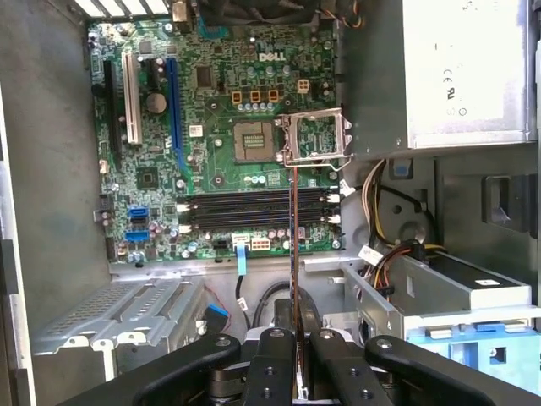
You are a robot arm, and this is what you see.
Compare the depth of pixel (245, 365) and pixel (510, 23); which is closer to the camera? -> pixel (245, 365)
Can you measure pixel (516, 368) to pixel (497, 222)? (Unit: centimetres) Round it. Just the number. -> 9
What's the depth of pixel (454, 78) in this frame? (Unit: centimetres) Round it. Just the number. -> 20
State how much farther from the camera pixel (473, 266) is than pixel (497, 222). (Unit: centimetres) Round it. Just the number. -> 5
